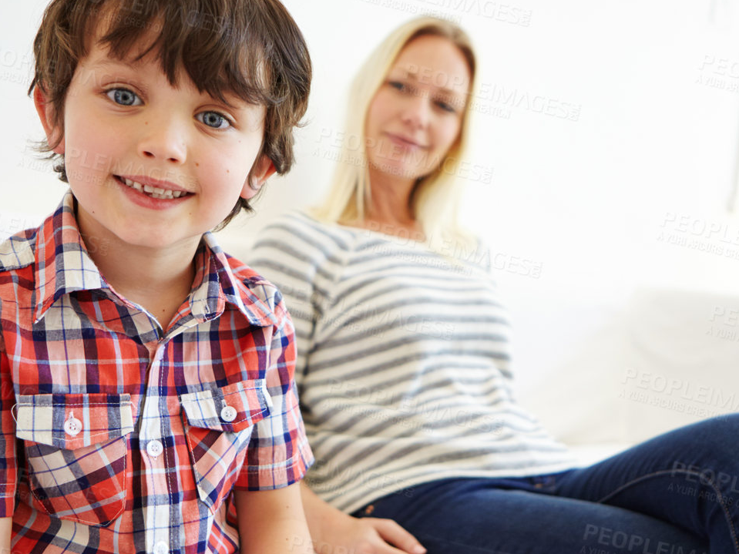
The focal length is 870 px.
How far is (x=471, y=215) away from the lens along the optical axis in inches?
73.2

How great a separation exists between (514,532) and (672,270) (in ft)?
4.61

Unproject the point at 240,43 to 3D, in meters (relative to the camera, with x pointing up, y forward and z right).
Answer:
(0.18, 0.70, -0.10)

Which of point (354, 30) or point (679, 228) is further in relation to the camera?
point (679, 228)

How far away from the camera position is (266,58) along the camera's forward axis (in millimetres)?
731

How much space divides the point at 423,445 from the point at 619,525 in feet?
0.86

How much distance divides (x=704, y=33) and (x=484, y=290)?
1265 mm

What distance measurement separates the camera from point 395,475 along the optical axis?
1.09m

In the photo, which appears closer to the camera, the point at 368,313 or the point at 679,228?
the point at 368,313

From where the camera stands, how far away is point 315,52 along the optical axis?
5.19 ft

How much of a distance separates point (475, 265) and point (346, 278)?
262 mm

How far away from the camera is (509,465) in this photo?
3.71ft

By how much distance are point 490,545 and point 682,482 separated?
224 millimetres

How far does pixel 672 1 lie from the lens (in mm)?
2131

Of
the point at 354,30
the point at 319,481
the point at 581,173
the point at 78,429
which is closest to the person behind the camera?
the point at 78,429

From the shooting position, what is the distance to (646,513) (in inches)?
40.5

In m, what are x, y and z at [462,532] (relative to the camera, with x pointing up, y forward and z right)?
(-0.30, 1.00, 0.11)

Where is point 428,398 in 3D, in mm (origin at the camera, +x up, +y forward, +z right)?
(-164, 1166, 79)

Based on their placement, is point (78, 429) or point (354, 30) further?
point (354, 30)

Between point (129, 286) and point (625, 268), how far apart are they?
1.61 meters

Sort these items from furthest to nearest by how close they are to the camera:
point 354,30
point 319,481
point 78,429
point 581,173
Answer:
point 581,173
point 354,30
point 319,481
point 78,429

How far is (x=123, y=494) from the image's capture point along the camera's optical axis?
67cm

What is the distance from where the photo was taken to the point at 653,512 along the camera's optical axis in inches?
39.9
